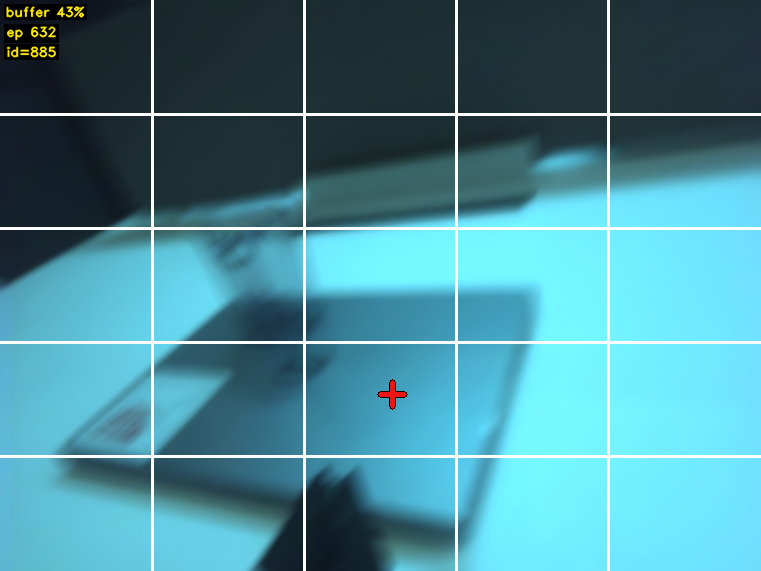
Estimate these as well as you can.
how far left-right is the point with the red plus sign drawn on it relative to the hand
Right: 8 mm.
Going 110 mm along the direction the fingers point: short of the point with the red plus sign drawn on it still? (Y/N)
Y.
